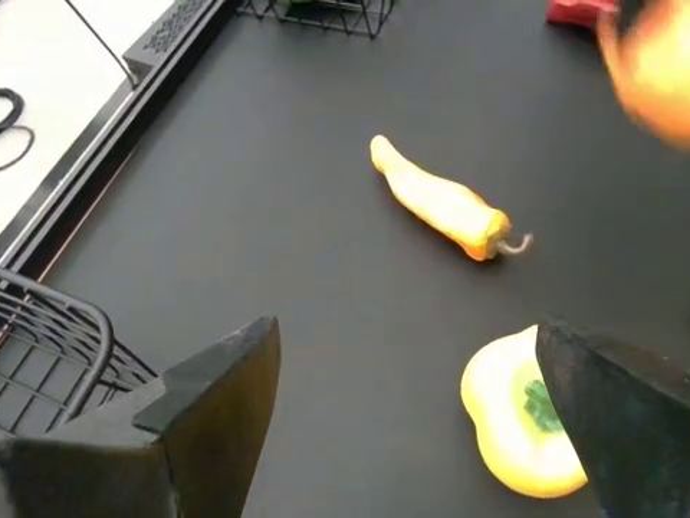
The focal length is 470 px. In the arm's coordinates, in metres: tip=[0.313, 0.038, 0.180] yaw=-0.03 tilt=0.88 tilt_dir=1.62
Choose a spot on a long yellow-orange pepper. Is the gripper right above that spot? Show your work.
Long yellow-orange pepper: pixel (440, 216)
Spot straight below the gripper: (412, 457)
Error right in the image ≈ 0.026 m
Error up in the image ≈ 0.145 m
Image right, in the arm's axes = (cos(yaw), sin(yaw)) = (cos(-0.03), sin(-0.03)) = (1.000, -0.030)
Image up, in the arm's axes = (-sin(yaw), cos(yaw)) = (0.030, 1.000)
Move = error right * image right + error up * image up = 0.026 * (1.000, -0.030) + 0.145 * (0.030, 1.000) = (0.030, 0.144) m
Target = tip + move = (0.313, 0.038) + (0.030, 0.144) = (0.343, 0.182) m
Length of the move = sqrt(0.030^2 + 0.144^2) = 0.147 m
Lined up (within 0.02 m)? 0.147 >= 0.02, so no
